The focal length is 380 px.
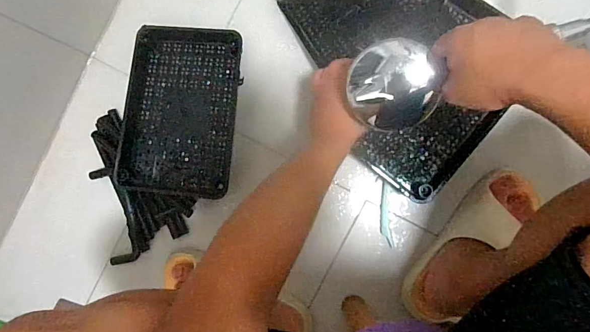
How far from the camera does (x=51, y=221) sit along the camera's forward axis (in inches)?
30.59

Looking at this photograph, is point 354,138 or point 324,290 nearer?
point 354,138

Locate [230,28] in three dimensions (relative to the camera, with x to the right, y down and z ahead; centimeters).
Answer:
(-12.8, -27.2, 73.3)

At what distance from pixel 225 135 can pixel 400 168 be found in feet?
1.08

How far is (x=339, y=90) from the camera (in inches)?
20.15

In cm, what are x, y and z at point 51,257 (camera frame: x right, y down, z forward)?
(-52.1, 19.6, 78.0)

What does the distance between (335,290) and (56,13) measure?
74.4 centimetres

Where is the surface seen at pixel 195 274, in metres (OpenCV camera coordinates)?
(-0.096, 0.104, 0.365)

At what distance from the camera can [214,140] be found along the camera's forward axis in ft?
2.40

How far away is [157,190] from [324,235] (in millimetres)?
334

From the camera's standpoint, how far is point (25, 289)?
0.76m

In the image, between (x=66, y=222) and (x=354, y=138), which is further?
(x=66, y=222)

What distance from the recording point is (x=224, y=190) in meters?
0.70

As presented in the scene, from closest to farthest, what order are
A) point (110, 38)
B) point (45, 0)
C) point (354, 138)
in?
point (354, 138) < point (45, 0) < point (110, 38)

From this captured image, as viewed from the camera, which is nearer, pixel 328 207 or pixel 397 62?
pixel 397 62

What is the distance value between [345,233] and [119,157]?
45.1 cm

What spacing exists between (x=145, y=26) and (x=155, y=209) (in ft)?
1.19

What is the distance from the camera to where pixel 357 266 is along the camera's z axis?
2.435ft

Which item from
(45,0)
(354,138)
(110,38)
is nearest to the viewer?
(354,138)

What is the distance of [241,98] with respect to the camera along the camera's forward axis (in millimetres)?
736

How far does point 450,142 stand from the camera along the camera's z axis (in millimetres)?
682

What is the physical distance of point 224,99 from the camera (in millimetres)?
738

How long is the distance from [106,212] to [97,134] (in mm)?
178
